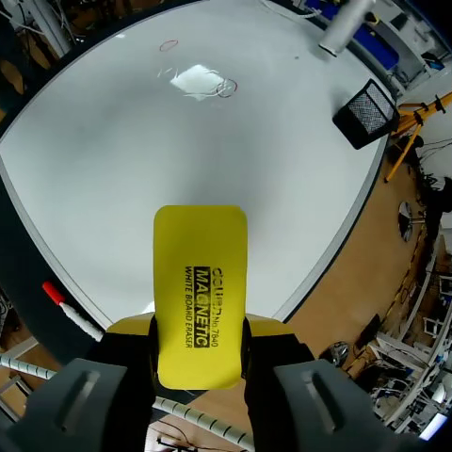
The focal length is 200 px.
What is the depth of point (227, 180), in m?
0.230
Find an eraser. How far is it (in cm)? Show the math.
Pixel: (201, 292)
Opposite edges: (153, 297), (246, 297)
Size in the image = 246 − 153 = 93 px
Physical size ≈ 4.6 cm
Depth = focal length × physical size ÷ size in the image = 200 × 4.6 ÷ 93 = 9.9 cm
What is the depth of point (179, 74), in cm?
23.6
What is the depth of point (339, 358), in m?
0.229
